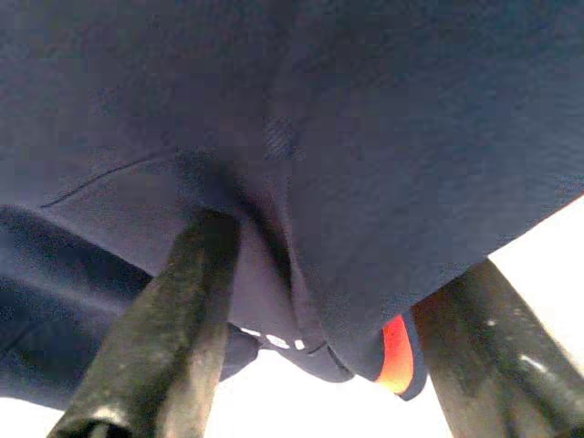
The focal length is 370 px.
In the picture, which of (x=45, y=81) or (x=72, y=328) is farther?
(x=72, y=328)

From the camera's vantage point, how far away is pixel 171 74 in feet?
0.203

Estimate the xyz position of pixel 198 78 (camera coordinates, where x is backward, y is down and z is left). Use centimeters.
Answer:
(-6.2, -2.5, 1.6)

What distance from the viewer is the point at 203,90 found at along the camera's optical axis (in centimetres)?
6.4

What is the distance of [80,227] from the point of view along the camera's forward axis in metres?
0.101

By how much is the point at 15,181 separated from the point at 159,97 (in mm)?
47

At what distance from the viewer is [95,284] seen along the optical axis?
0.131 meters

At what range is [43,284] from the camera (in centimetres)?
13.0

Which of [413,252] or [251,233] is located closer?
[413,252]

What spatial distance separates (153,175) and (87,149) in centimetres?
1.4

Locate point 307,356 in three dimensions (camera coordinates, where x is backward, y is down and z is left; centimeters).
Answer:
(-18.0, 6.6, -0.9)

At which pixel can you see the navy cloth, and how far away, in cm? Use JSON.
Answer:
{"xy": [302, 164], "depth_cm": 6.8}

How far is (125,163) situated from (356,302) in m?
0.058

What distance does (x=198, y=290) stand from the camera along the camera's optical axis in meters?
0.064

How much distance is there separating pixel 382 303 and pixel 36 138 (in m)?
0.077

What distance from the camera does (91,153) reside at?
0.256ft

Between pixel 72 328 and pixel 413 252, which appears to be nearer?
pixel 413 252

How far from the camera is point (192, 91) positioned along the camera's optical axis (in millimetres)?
64
